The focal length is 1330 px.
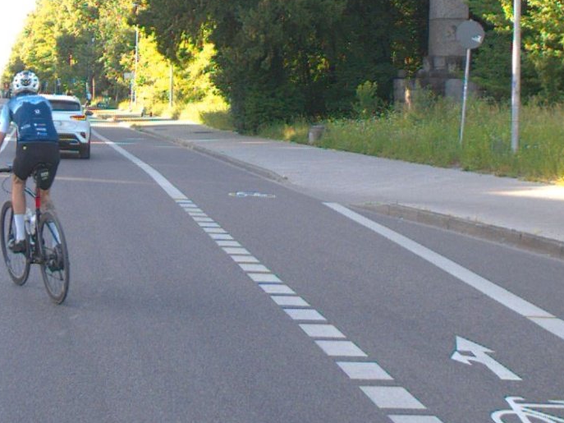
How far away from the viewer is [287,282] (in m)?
11.7

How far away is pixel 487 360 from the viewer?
28.1 ft

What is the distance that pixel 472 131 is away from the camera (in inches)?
1177

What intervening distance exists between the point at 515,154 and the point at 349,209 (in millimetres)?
7625

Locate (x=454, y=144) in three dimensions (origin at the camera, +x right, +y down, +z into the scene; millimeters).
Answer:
(3736, -1407, 29780)

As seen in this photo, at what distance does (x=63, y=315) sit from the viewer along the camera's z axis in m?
9.32

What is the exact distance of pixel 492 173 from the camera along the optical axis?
26462 mm

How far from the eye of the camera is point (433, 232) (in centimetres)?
1690

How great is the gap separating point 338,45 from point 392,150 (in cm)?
1377

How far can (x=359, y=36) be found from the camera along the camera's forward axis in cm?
4909

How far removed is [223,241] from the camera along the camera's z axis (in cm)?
1486

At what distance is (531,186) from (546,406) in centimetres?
1633

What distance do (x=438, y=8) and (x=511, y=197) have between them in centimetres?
2608

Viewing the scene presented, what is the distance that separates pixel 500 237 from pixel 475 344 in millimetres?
7640

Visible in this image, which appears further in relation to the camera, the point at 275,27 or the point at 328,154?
the point at 275,27

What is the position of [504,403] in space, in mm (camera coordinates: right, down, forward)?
(1138, 939, 7208)

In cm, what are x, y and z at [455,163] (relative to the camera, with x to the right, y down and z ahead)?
(367, -101, 2917)

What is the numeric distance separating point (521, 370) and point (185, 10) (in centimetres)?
3879

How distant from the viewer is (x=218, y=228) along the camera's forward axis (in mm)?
16215
